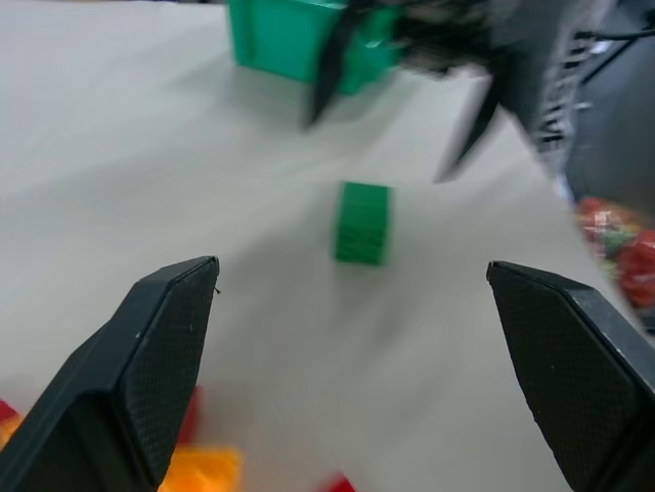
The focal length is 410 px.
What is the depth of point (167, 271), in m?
0.085
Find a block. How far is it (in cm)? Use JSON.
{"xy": [362, 223], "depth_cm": 25.6}
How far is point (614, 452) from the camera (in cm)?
6.0
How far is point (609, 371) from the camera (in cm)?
6.1
